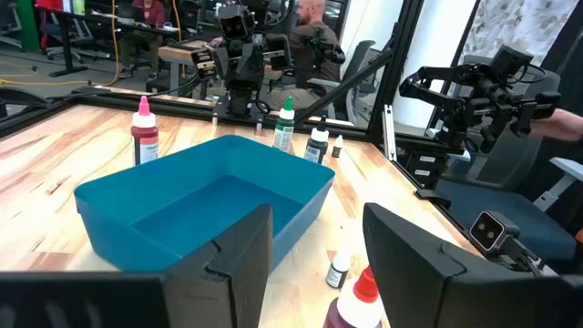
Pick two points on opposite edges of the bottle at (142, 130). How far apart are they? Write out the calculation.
True size ≈ 3.1 cm
Edge pixels: (131, 131), (156, 129)
Size in pixels = √((156 − 131)² + (131 − 129)²) = 25 px
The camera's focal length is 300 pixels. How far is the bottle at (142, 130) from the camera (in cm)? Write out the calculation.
Distance = focal length × true size / size in pixels = 300 × 3.1 / 25 = 37.2 cm
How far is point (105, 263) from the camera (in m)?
0.283
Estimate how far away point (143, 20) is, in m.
3.226
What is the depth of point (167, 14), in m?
3.266
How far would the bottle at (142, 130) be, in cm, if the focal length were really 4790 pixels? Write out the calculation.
Distance = focal length × true size / size in pixels = 4790 × 3.1 / 25 = 594.0 cm
